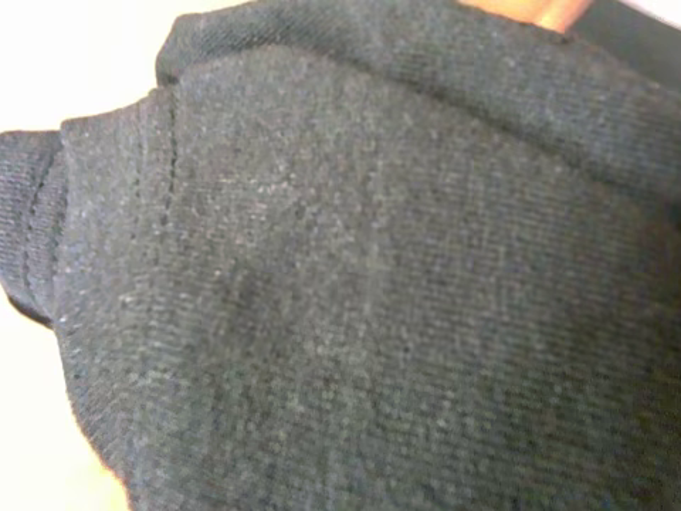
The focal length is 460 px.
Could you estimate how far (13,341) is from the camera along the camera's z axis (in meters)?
0.373

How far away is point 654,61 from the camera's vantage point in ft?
0.652

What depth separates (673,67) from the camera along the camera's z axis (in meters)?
0.195

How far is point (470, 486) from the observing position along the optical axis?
0.173ft

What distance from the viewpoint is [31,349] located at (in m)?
0.393

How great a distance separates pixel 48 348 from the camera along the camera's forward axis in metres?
0.400

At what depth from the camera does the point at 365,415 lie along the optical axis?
0.188 feet

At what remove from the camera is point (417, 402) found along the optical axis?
57 mm

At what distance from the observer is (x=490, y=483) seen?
5.3 centimetres
